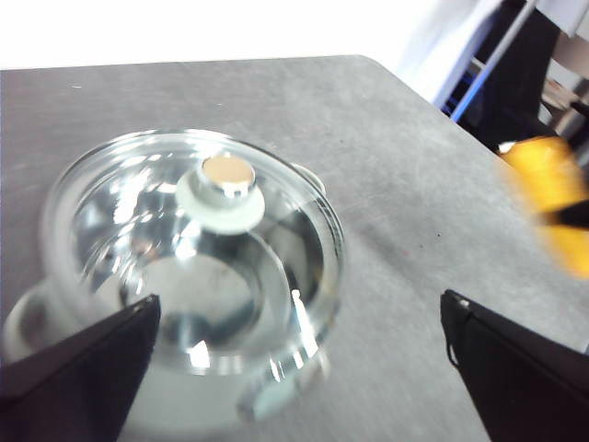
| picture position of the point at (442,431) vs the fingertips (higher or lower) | lower |
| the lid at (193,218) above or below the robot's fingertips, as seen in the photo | above |
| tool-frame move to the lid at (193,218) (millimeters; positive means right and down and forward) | -79, 34, 175 |
